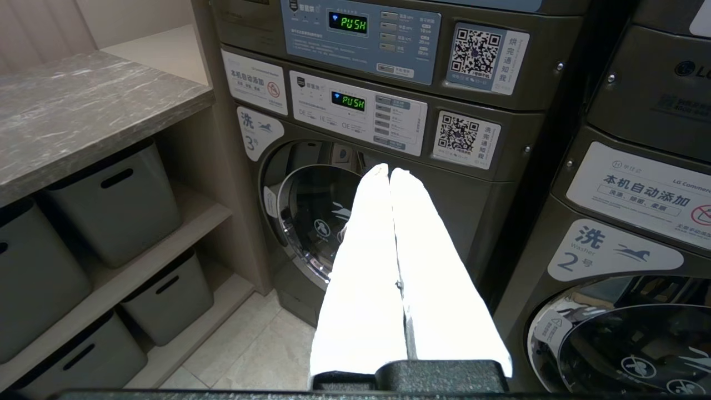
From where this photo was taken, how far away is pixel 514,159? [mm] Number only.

599

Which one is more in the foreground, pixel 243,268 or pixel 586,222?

pixel 586,222

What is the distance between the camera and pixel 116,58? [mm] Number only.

1040

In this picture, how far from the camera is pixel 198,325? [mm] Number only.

1335

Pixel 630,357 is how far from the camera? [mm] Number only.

688

